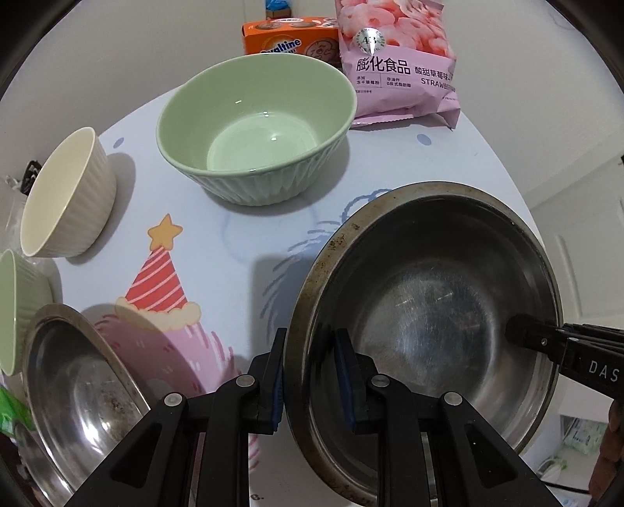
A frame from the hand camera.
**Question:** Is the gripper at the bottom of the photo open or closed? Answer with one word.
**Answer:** Open

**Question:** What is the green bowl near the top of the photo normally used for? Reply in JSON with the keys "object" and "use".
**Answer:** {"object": "green bowl", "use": "holding or serving food"}

**Question:** camera to the large steel bowl at pixel [421, 312] distance pls
**Answer:** ~5.8 inches

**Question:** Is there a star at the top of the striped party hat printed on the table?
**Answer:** Yes, there is a star at the top of the hat.

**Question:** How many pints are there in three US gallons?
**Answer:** There are 24 US pints in three US gallons.

**Question:** Estimate how far from the lens the large green ribbed bowl at pixel [257, 129] is.
**Answer:** ~6.5 inches

**Question:** i need the depth for the round white table at pixel [233, 242]
**Answer:** ~5.9 inches

